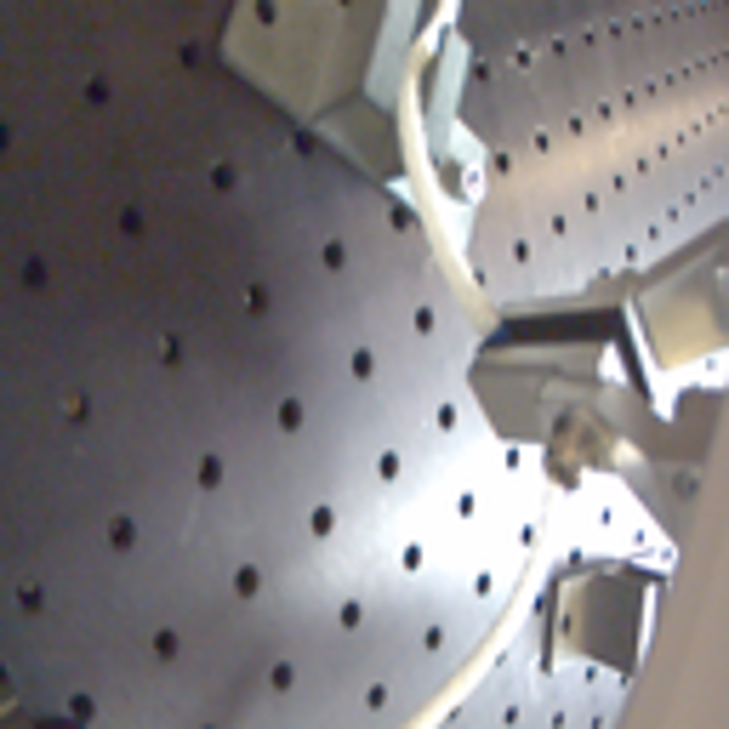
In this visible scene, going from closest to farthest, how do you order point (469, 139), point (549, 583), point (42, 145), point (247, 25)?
point (42, 145) < point (247, 25) < point (469, 139) < point (549, 583)

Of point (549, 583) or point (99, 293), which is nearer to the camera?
point (99, 293)

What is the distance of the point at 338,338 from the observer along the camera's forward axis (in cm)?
16.2

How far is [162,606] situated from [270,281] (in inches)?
2.62

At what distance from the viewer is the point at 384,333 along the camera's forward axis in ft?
0.559

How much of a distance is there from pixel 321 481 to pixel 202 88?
0.272ft

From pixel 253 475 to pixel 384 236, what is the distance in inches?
2.46

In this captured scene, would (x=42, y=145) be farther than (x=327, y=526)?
No

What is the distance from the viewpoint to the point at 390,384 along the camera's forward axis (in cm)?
17.2

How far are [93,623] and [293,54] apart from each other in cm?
11.7

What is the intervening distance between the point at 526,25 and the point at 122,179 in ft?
0.496

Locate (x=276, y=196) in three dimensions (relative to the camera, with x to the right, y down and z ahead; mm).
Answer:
(-24, -33, 149)

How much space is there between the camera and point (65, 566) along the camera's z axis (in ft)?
0.398

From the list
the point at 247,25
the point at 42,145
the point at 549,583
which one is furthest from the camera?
the point at 549,583

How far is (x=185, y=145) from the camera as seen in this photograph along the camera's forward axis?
0.135m

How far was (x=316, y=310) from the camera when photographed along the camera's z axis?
157 millimetres

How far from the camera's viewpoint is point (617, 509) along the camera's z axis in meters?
0.249

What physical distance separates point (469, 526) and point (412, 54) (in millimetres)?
114

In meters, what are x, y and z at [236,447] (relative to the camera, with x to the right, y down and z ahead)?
(-0.033, 0.015, 0.146)

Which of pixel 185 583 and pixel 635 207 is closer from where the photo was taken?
pixel 185 583

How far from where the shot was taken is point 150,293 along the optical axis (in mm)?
132

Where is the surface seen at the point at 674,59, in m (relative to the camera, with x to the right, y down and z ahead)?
(0.161, -0.123, 0.273)

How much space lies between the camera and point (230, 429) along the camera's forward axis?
0.145m
